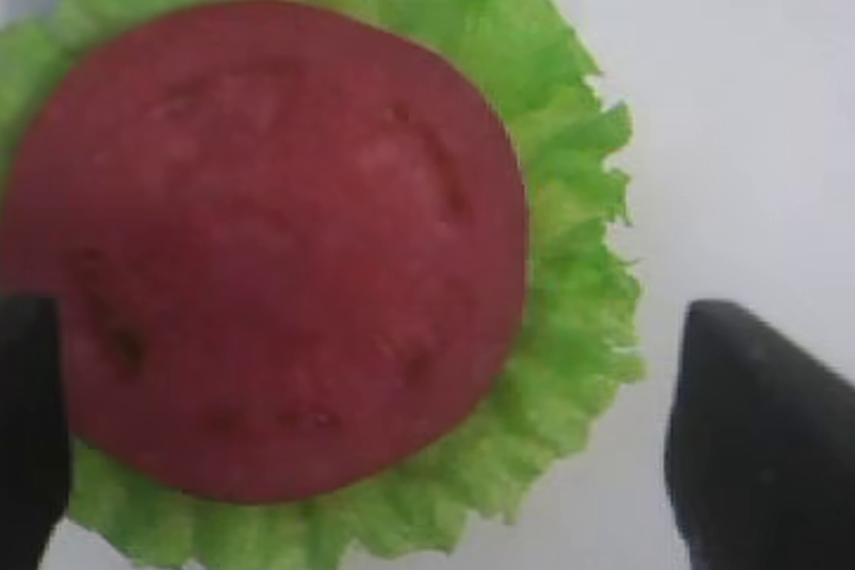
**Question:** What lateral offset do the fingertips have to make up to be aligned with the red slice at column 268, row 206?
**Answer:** left 15 millimeters

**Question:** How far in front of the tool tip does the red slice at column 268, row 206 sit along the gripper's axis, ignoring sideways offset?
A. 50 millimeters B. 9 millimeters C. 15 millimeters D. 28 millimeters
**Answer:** A

